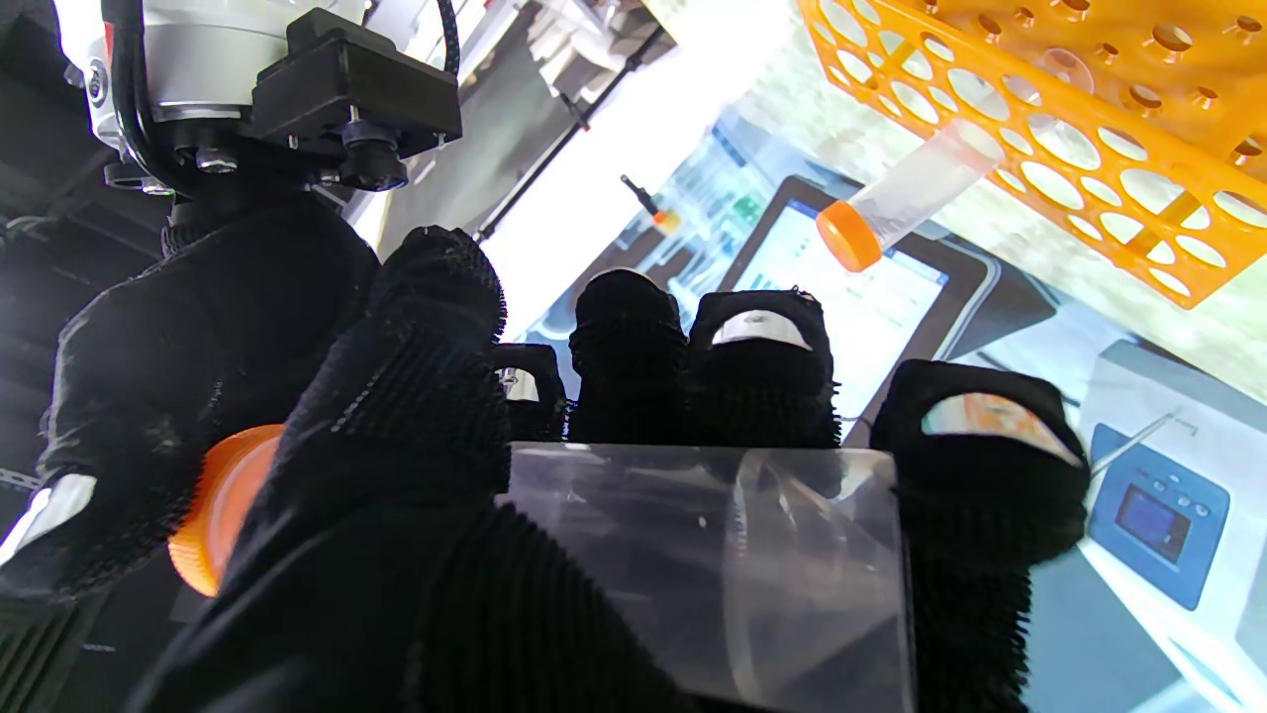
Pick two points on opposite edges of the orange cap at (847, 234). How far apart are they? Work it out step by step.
True size ~ 3.3 cm
Edges: (827, 208), (870, 265)
Size in the image = sqrt((870 - 827)**2 + (265 - 208)**2) = 71 px
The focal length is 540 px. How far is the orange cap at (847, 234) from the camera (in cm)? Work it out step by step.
Depth = focal length * true size / size in the image = 540 * 3.3 / 71 = 25.1 cm
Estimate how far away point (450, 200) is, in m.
1.828
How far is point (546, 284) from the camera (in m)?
1.205
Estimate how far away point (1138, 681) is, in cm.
42.1
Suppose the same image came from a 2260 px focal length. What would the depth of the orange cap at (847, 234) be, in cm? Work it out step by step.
Depth = focal length * true size / size in the image = 2260 * 3.3 / 71 = 105.0 cm
